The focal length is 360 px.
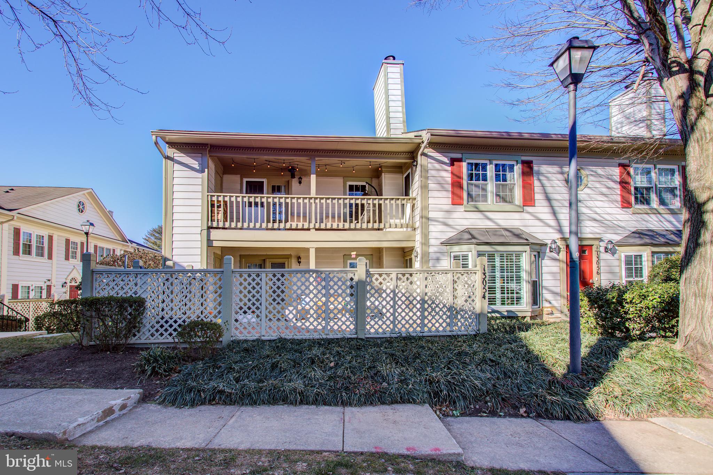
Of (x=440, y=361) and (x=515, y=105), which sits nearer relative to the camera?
(x=440, y=361)

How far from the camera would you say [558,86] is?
24.3 ft

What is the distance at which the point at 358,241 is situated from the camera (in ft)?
35.8

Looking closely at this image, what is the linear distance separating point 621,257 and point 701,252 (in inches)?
251

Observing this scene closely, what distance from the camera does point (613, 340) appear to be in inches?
244

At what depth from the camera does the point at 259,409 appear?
4.14m

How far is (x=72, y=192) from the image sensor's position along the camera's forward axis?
2069 centimetres

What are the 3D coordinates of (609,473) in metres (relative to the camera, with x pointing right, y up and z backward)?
(2.07, -1.93, -2.97)

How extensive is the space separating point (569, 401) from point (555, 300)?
713 cm

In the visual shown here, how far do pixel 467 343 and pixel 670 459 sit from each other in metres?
3.30

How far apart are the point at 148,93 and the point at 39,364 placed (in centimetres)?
432

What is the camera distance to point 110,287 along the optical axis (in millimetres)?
6480

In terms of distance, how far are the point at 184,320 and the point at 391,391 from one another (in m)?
4.17

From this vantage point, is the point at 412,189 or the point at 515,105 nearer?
the point at 515,105

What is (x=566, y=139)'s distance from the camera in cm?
1050

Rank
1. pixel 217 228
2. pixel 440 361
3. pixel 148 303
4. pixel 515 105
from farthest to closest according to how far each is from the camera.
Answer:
pixel 217 228 > pixel 515 105 > pixel 148 303 > pixel 440 361

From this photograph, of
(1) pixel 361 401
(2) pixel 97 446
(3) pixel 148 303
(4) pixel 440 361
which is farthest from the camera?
(3) pixel 148 303

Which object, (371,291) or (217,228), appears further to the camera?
(217,228)

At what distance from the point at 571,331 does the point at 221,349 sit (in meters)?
5.27

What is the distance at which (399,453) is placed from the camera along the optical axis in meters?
3.13

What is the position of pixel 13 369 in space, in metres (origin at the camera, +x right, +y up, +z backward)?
(-4.88, -1.88, -5.15)

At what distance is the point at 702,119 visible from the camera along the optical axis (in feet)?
16.8

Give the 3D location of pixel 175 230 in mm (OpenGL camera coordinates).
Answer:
(-5114, 201, -10242)
